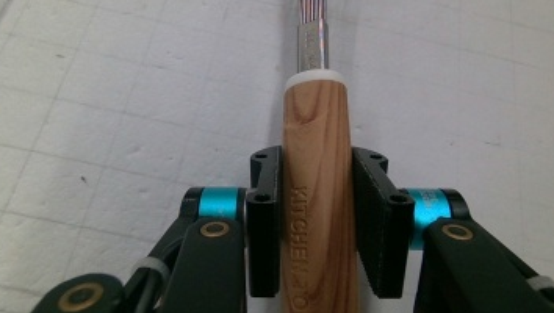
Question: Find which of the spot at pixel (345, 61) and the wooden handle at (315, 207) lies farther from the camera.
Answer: The spot at pixel (345, 61).

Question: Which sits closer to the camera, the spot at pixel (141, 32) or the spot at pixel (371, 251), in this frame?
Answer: The spot at pixel (371, 251).

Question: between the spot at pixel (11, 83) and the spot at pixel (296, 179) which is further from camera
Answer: The spot at pixel (11, 83).

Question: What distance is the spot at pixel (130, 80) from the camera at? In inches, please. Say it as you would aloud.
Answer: Five inches.

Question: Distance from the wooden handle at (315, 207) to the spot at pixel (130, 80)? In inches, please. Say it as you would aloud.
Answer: Three inches.

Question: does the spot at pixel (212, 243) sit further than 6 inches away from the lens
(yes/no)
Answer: No.

